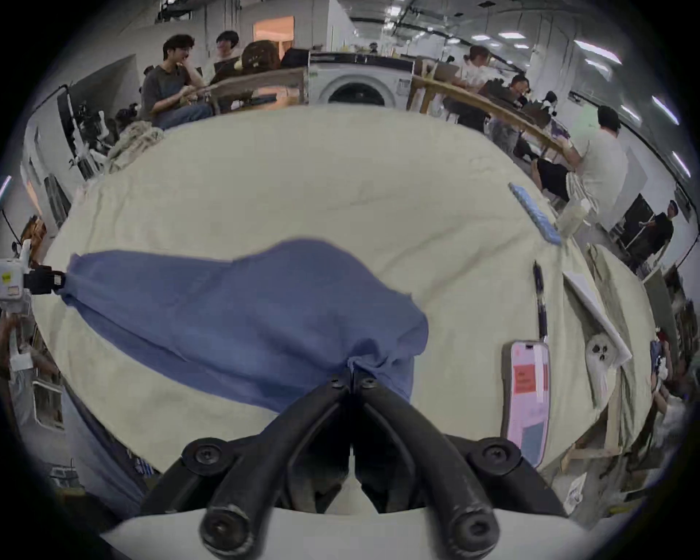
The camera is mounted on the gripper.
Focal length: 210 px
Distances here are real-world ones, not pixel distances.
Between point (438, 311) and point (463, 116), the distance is 2123 mm.
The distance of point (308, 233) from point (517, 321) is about 286 mm.
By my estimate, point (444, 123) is 636 mm from the camera.
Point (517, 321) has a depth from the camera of 202 mm.
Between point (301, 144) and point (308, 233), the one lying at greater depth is point (301, 144).
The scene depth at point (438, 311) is 203 mm.
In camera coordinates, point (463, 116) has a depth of 1315 mm.
